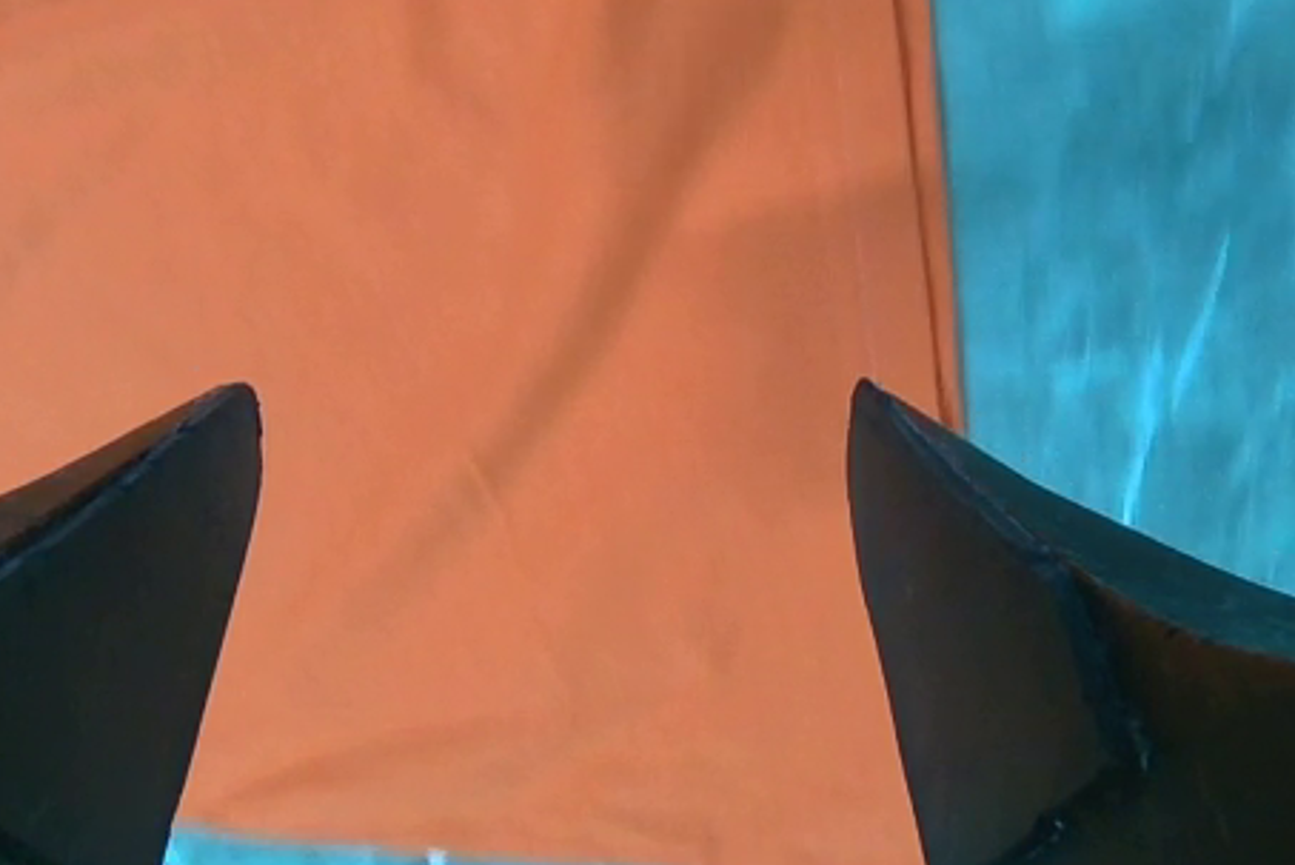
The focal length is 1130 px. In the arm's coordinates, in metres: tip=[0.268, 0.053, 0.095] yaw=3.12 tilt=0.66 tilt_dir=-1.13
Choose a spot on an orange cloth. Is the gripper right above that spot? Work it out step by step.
Orange cloth: at (372, 7)
Spot straight below the gripper: (707, 249)
Offset right in the image ≈ -0.072 m
Offset up in the image ≈ 0.046 m
Image right, in the arm's axes = (cos(yaw), sin(yaw)) = (cos(3.12), sin(3.12)) = (-1.000, 0.022)
Image up, in the arm's axes = (-sin(yaw), cos(yaw)) = (-0.022, -1.000)
Move = offset right × image right + offset up × image up = -0.072 × (-1.000, 0.022) + 0.046 × (-0.022, -1.000) = (0.071, -0.048) m
New position = tip + move = (0.268, 0.053) + (0.071, -0.048) = (0.339, 0.005) m
Length of the move = √(0.071² + (-0.048)²) = 0.086 m
Lined up (within 0.02 m)? 0.086 ≥ 0.02, so no
